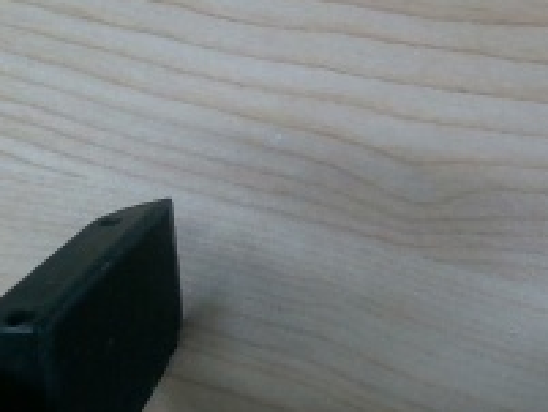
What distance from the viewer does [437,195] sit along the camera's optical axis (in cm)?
11.1

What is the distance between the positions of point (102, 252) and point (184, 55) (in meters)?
0.07

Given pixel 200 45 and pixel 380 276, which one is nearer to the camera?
pixel 380 276

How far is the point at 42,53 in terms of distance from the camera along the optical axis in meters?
0.14

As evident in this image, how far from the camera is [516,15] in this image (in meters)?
0.13

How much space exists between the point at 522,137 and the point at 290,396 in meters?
0.07

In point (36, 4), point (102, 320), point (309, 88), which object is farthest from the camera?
point (36, 4)

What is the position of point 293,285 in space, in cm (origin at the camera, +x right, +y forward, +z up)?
(0.4, 10.7, -1.4)

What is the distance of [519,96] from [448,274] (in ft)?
0.14

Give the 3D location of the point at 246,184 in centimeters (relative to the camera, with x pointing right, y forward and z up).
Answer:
(-0.5, 11.8, 0.4)

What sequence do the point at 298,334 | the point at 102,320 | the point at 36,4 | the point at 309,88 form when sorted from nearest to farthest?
the point at 102,320 < the point at 298,334 < the point at 309,88 < the point at 36,4

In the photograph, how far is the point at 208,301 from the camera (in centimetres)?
10.8

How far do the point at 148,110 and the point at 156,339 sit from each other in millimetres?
59

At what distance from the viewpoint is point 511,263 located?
10.3 cm

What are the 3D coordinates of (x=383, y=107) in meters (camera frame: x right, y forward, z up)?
(0.023, 0.122, 0.021)

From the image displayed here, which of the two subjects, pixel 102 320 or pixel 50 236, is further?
pixel 50 236

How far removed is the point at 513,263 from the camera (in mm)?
103

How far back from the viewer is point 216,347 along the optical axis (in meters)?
0.10

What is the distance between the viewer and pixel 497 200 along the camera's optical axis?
0.11m

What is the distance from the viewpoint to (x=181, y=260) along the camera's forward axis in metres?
0.11

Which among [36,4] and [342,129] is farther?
[36,4]
